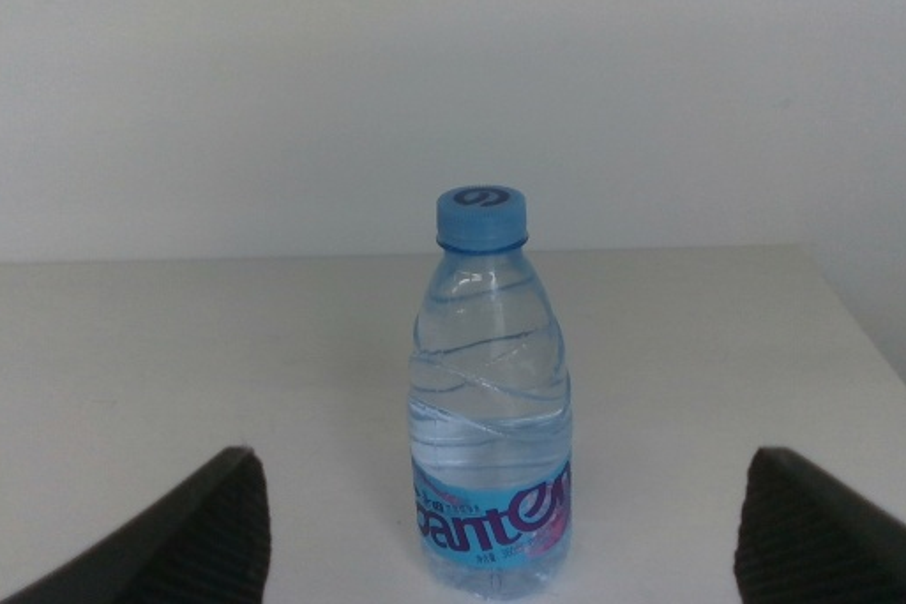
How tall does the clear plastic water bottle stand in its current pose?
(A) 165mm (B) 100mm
A

